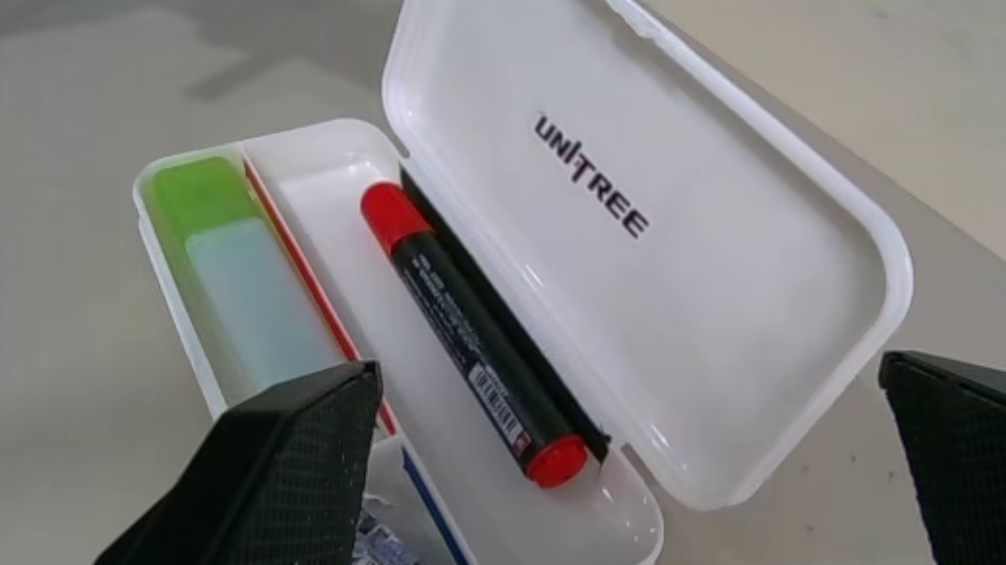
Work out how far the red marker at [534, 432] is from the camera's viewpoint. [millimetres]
201

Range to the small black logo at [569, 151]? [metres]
0.216

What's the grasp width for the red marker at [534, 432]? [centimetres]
1.6

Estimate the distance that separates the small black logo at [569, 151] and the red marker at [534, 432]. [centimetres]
7.9

